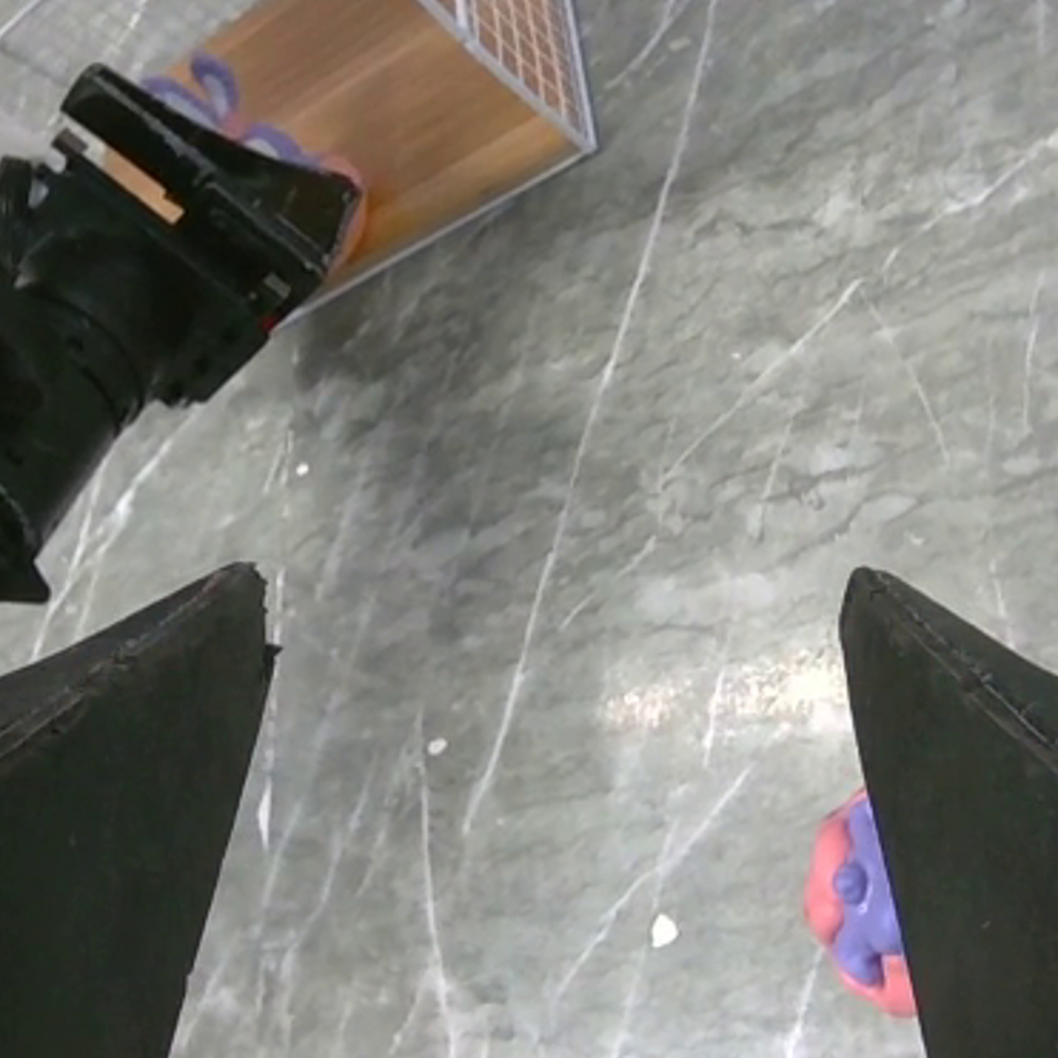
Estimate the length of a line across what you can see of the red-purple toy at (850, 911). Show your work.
True size: about 4.6 cm
Endpoints: (829, 816), (870, 1000)
Size in pixels = sqrt((870 - 829)^2 + (1000 - 816)^2) = 189 px
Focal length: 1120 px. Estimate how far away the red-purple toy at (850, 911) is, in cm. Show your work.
Depth = focal length * true size / size in pixels = 1120 * 4.6 / 189 = 27.3 cm
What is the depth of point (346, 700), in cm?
42.6
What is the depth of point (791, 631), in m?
0.34
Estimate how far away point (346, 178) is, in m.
0.46
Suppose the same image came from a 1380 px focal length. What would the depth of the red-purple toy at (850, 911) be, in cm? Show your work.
Depth = focal length * true size / size in pixels = 1380 * 4.6 / 189 = 33.6 cm
